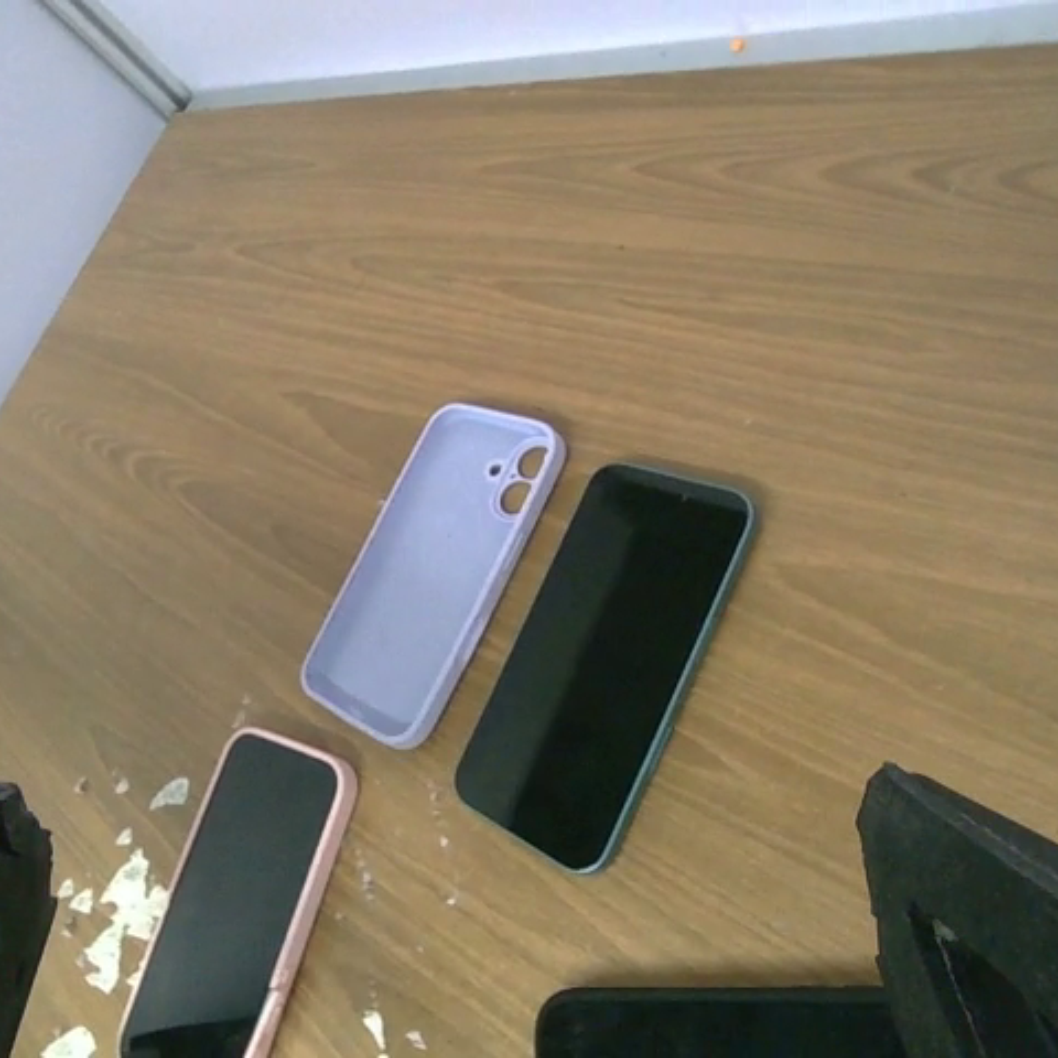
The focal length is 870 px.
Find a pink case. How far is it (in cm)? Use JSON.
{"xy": [347, 787], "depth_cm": 35.8}
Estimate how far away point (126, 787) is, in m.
0.44
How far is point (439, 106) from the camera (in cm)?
52.6
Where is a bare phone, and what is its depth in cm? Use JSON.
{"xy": [210, 997], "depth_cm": 35.0}
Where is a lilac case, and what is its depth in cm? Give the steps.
Location: (391, 651)
Opposite edges: (355, 723), (509, 415)
Apparent size = √((509 - 355)² + (723 - 415)²) = 344 px
Physical size ≈ 15.1 cm
Depth = focal length · physical size / apparent size = 870 · 15.1 / 344 = 38.2 cm
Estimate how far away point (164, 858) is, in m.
0.41
